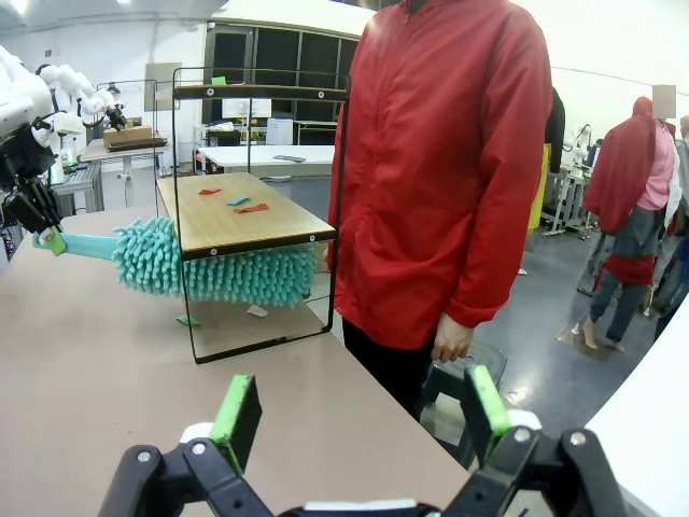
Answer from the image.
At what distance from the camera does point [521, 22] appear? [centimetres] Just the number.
43.3
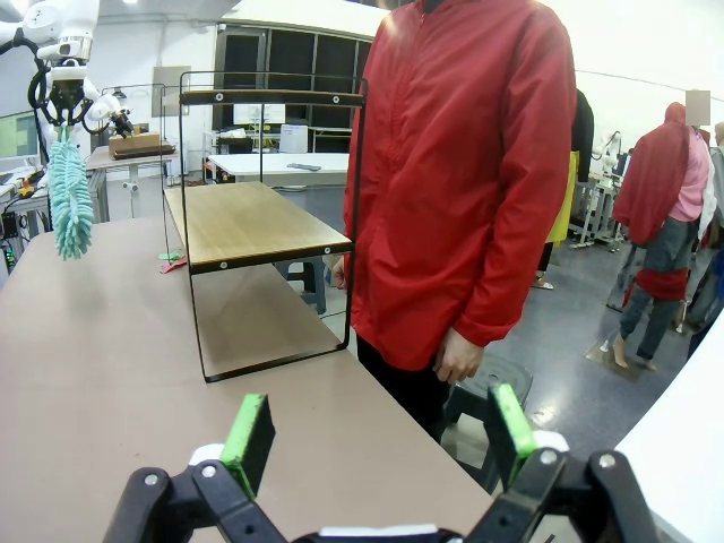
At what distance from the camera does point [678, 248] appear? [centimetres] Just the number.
166.5
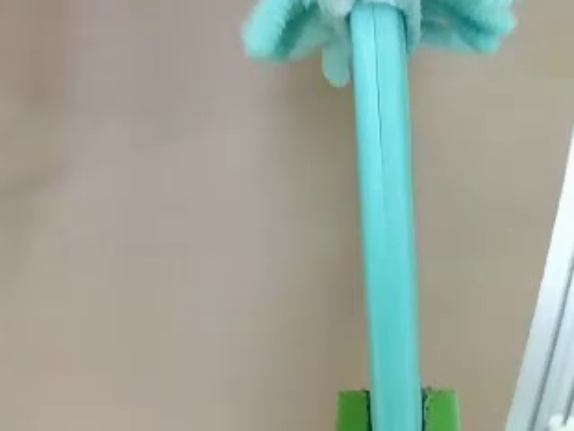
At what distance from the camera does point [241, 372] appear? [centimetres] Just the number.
40.5
